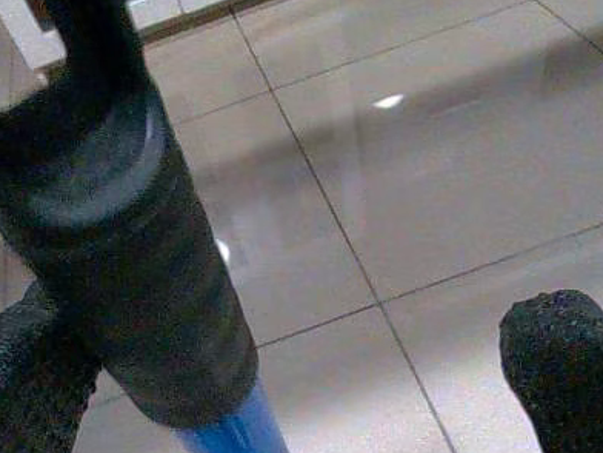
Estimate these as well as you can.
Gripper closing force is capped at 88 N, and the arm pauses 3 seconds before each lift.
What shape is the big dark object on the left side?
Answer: It is roughly cylindrical, like a thick tube.
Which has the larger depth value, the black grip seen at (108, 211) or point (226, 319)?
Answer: point (226, 319)
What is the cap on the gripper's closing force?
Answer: The gripper's closing force is capped at 88 N.
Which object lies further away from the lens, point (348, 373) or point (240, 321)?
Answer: point (348, 373)
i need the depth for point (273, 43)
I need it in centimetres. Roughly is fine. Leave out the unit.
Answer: 125
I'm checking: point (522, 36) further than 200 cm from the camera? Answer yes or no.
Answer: No.
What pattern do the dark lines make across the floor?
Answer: A grid of tile seams
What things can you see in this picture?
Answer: A black and blue object, dark textured gripper tips, a tiled floor
